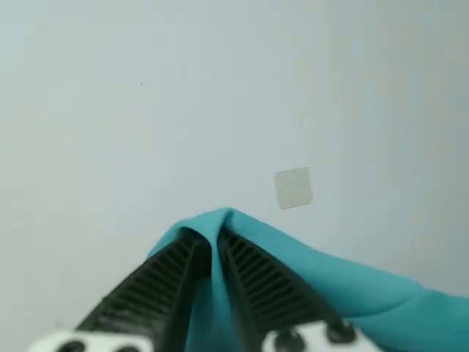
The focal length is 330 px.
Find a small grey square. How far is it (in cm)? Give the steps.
Location: (293, 187)
Endpoints: (290, 169), (296, 206)
Size in the image = √((296 − 290)² + (206 − 169)²) = 37 px
Actual size ≈ 5.3 cm
Depth = focal length × actual size / size in the image = 330 × 5.3 / 37 = 47.3 cm
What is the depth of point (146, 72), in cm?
41.5
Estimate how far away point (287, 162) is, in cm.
46.3
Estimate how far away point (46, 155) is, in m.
0.391
